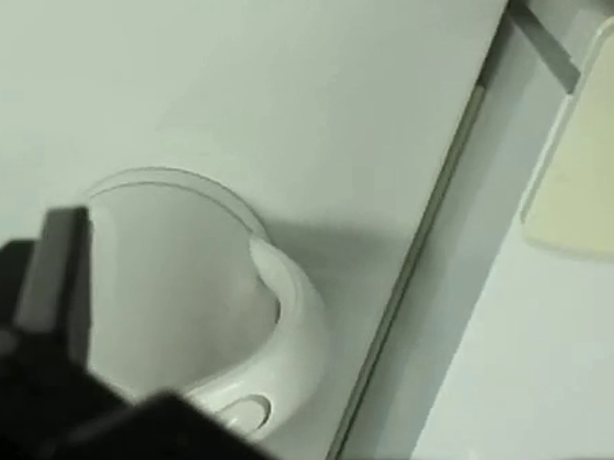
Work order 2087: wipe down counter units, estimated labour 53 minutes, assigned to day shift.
**In this picture, how far from the camera is the white plastic electric kettle located at <178, 284>?**
0.625 meters

**what's the real distance the white plastic electric kettle located at <178, 284> to point <436, 277>**
0.168 meters

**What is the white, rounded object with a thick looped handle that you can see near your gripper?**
It looks like a white kettle or jug.

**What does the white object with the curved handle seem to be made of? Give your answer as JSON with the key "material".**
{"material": "plastic"}

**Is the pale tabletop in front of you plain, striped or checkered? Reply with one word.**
Plain

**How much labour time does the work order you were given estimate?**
The work order estimates 53 minutes of labour.

